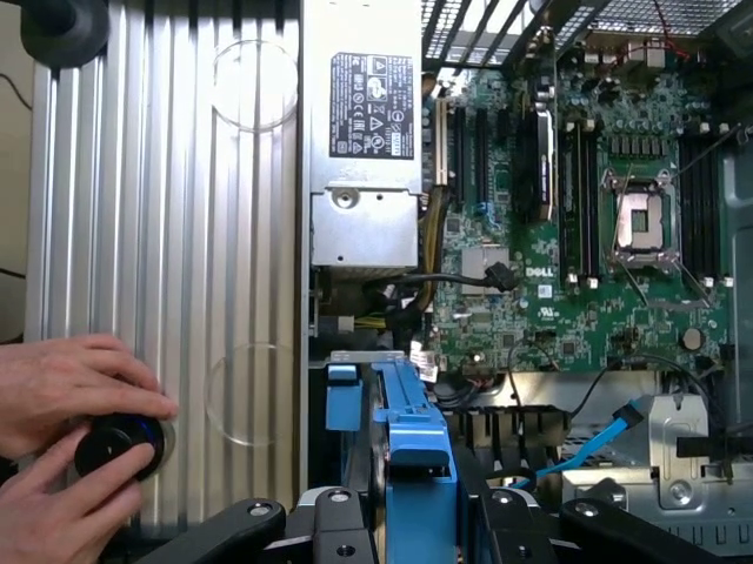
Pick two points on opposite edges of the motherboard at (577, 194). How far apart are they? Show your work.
True size ≈ 29.2 cm
Opposite edges: (577, 66), (579, 371)
Apparent size = √((579 - 577)² + (371 - 66)²) = 305 px
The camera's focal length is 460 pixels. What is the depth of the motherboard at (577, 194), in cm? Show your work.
Distance = focal length · true size / apparent size = 460 · 29.2 / 305 = 44.0 cm
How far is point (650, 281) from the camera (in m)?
0.44
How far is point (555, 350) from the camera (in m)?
0.43
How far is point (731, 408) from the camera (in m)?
0.44
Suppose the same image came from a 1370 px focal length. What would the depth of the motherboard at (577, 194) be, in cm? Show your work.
Distance = focal length · true size / apparent size = 1370 · 29.2 / 305 = 131.2 cm
